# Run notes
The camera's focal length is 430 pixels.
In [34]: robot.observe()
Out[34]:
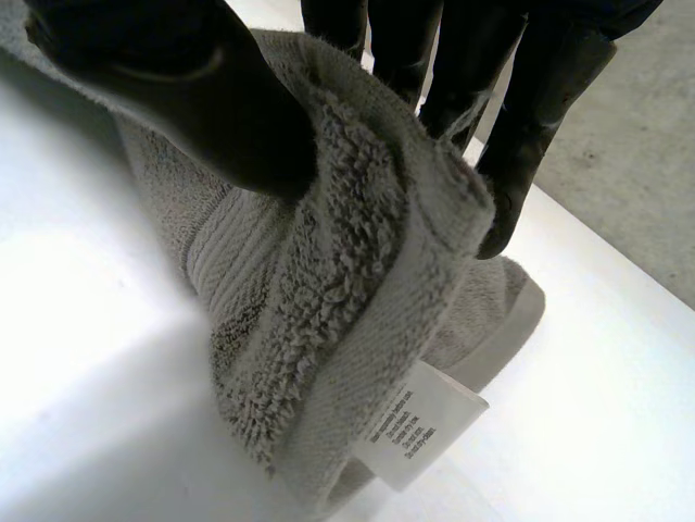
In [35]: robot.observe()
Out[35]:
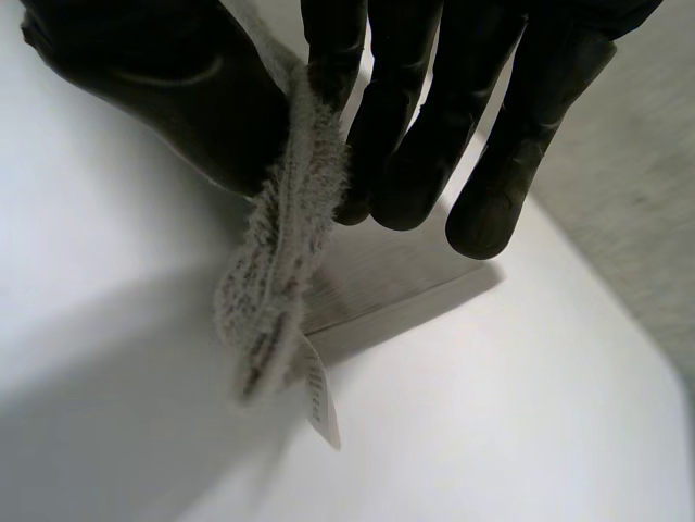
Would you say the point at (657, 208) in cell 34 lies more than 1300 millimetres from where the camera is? No
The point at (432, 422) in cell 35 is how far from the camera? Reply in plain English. Maybe 254 millimetres.
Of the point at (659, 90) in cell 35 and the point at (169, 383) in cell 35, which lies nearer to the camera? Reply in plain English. The point at (169, 383) in cell 35 sits closer.
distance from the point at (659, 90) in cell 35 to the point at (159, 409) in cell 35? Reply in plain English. They're about 654 millimetres apart.
